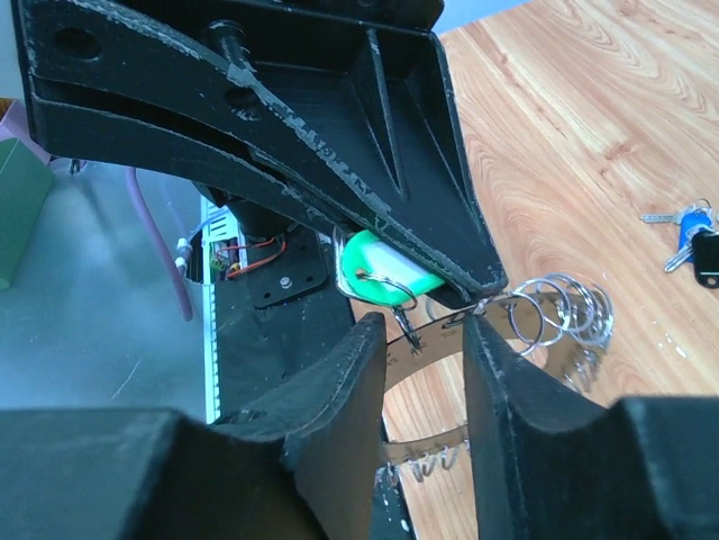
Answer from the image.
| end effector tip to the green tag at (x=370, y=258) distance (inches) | 1.3 |
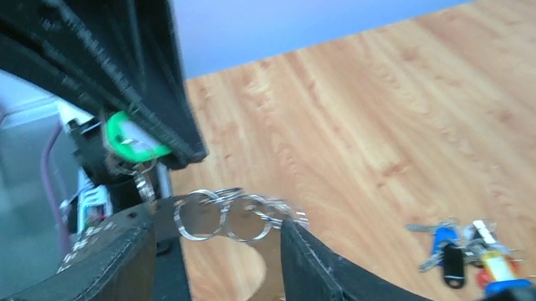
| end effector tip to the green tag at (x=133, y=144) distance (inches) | 1.7 |
